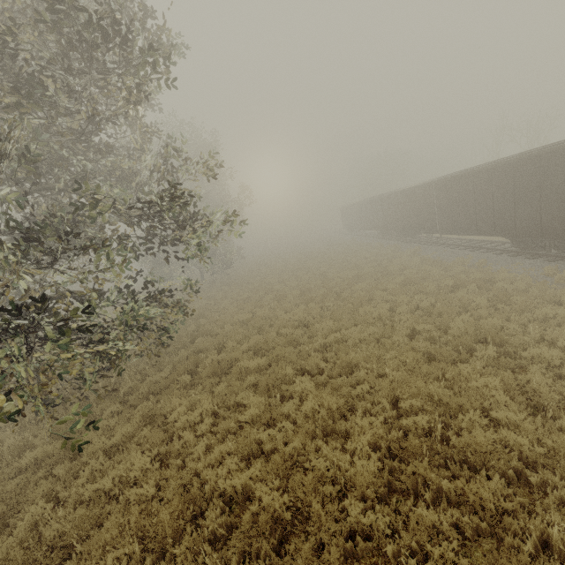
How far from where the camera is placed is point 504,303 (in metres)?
10.4

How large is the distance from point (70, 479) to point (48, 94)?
328 inches

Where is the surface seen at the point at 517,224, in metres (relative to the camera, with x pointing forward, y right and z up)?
(13.45, 11.20, 2.75)

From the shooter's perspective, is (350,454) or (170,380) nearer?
(350,454)

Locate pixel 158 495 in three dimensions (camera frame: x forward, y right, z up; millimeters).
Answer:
(5508, -2418, -4157)

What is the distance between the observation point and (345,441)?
233 inches

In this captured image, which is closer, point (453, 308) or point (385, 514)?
point (385, 514)

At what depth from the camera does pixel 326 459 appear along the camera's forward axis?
5.54m

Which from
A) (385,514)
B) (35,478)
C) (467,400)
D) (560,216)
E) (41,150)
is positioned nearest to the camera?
(385,514)

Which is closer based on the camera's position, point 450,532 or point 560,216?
point 450,532

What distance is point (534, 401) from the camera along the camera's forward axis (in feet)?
18.8

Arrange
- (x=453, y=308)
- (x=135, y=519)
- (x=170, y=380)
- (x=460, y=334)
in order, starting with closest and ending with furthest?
(x=135, y=519)
(x=460, y=334)
(x=170, y=380)
(x=453, y=308)

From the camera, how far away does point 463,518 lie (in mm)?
3992

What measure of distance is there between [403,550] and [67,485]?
7.02m

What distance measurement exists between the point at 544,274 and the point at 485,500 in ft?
39.1

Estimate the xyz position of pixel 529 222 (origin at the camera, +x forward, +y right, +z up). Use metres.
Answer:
(12.82, 11.20, 2.70)

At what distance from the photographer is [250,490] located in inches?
206

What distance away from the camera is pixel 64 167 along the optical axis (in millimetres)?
8016

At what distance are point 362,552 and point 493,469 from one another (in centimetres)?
252

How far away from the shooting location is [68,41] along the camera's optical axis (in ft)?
17.4

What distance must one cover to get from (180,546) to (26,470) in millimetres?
5961

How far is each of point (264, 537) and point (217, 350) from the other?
27.8 ft

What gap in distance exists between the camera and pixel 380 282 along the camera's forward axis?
15.2m
